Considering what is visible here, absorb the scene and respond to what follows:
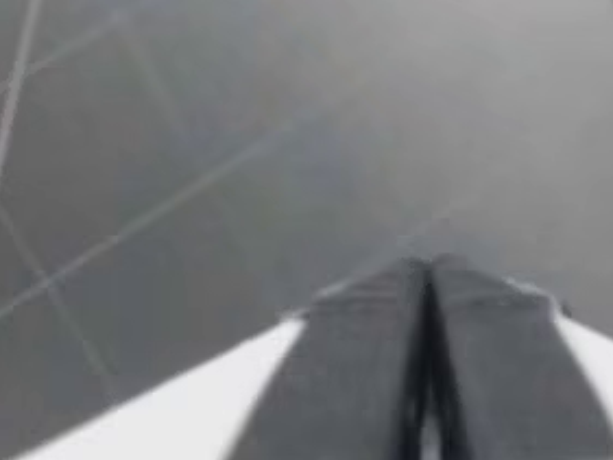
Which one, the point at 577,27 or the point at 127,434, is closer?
the point at 127,434

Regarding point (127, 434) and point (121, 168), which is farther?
point (121, 168)

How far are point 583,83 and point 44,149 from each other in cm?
16.2

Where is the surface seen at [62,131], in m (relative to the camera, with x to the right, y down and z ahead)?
(-0.061, -0.025, 0.355)

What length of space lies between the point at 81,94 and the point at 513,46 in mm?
127

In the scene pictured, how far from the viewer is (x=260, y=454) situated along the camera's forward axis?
2.87 inches

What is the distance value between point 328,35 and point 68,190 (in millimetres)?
81

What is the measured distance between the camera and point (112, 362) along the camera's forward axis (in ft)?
1.23

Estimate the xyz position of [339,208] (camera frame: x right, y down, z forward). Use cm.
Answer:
(0.9, -0.6, 39.2)

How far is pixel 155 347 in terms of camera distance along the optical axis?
379 mm

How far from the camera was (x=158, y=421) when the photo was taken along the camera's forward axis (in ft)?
0.26

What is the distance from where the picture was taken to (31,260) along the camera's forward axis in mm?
359

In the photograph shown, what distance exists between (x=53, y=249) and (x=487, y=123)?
0.13 metres

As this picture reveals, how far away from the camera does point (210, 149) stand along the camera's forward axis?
1.221ft

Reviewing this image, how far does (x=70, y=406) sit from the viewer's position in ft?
1.23

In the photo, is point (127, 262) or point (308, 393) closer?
point (308, 393)

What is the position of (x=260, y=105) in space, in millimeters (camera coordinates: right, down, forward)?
(-12, -33, 375)

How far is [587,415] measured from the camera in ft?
0.25

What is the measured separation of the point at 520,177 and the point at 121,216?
12.2cm

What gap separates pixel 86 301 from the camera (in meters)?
0.37

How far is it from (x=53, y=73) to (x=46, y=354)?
73 mm
